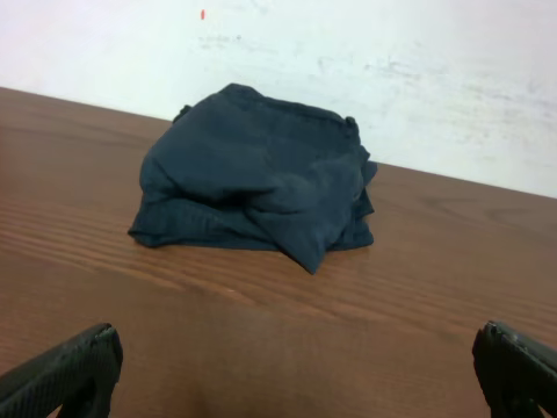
**How far apart are pixel (252, 226) and the scuffed white wall at (449, 70) in real space, point to point? Tell me briefly.**
Best guess: 14.7 in.

**depth check: the scuffed white wall at (449, 70) vs pixel (33, 223), which is farther
Tell me briefly.**
The scuffed white wall at (449, 70) is further.

**camera to pixel (324, 387) longer than camera to pixel (95, 223)?**
No

**quick q: pixel (175, 267) under 7 in from the cam?**
No

**Which is the far one, pixel (349, 268) or pixel (390, 28)? Tell me briefly.**
Looks like pixel (390, 28).

**How far away from the viewer does pixel (252, 226) sit? Tell me briefly.**
Roughly 14.4 in.

**Find the distance between pixel (33, 223) and pixel (349, 268). Tell me briefly.**
About 12.0 in.

